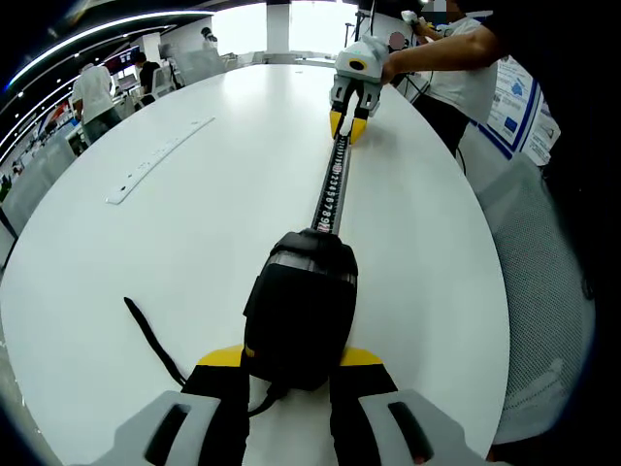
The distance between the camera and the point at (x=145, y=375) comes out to 11.2 cm.
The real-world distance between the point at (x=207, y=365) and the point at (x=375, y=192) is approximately 25.3 cm.
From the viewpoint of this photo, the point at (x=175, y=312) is 14.9 cm away.
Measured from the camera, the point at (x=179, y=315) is 14.8 cm away.
